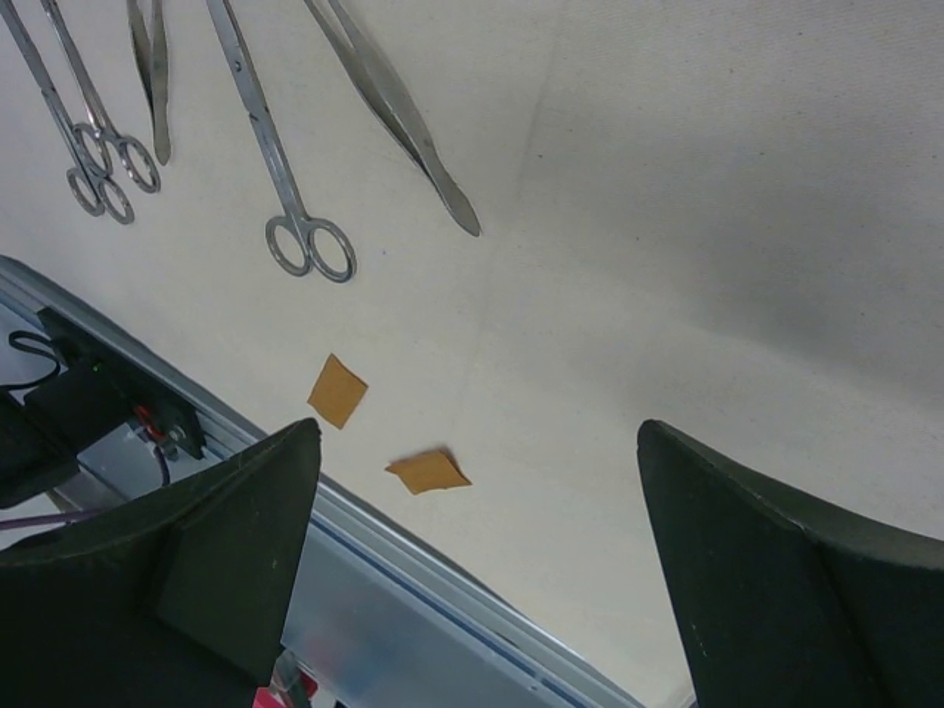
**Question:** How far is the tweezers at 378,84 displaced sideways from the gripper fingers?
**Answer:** 3.2 centimeters left

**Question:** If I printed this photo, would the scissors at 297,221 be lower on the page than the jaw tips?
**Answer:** no

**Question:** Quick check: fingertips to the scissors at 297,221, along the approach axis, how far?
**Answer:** 12.1 centimeters

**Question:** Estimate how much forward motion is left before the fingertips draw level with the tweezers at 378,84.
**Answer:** 10.0 centimeters

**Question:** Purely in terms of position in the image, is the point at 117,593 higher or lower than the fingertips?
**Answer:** lower

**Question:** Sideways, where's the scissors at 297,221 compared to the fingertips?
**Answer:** 7.8 centimeters left

